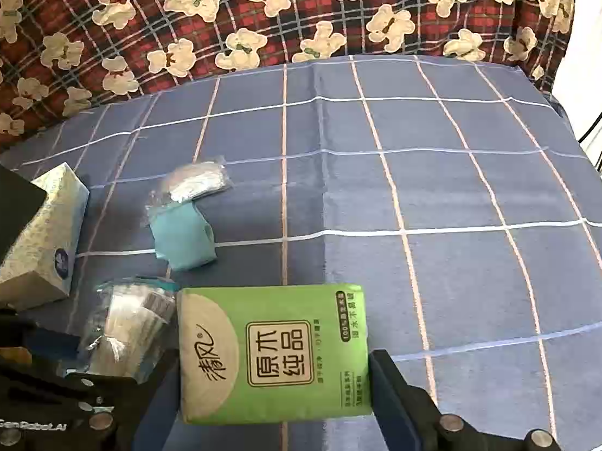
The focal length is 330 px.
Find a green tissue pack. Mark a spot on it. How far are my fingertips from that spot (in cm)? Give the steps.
Where the fingertips would meet: pixel (276, 359), depth ≈ 12.9 cm
Green tissue pack: pixel (262, 353), depth ≈ 10.9 cm
Forward = object depth - fingertip depth = 10.9 - 12.9 = -2.0 cm
Right of the fingertips ≈ -0.5 cm
Down from the fingertips ≈ -0.8 cm
Total distance = √(forward² + right² + down²) = √((-2.0)² + (-0.5)² + (-0.8)²) = 2.2 cm
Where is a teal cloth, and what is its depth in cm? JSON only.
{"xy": [181, 231], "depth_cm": 24.7}
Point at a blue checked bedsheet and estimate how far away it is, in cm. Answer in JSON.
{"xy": [431, 182], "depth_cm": 25.3}
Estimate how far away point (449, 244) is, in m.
0.222
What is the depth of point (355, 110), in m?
0.319
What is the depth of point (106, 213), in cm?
30.1
